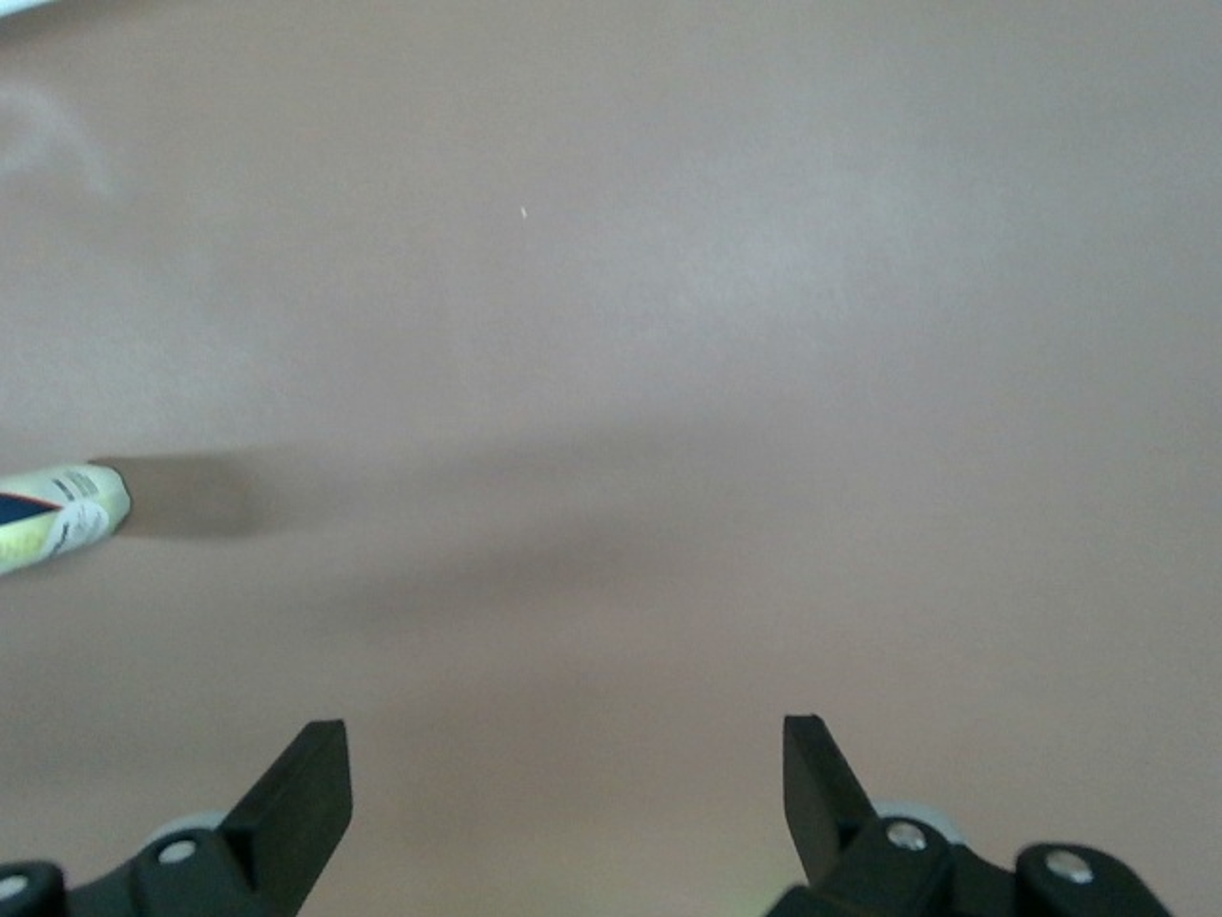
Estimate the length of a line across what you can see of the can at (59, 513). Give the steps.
Physical size ≈ 7.1 cm
Endpoints: (48, 468), (69, 552)
Size in the image = √((69 − 48)² + (552 − 468)²) = 87 px
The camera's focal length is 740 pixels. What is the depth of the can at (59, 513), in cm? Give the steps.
Distance from the camera = focal length × physical size ÷ size in the image = 740 × 7.1 ÷ 87 = 60.4 cm
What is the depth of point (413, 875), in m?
0.725
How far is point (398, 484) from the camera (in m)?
0.658
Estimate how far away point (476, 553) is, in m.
0.665
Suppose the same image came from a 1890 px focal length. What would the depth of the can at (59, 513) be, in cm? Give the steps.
Distance from the camera = focal length × physical size ÷ size in the image = 1890 × 7.1 ÷ 87 = 154.2 cm
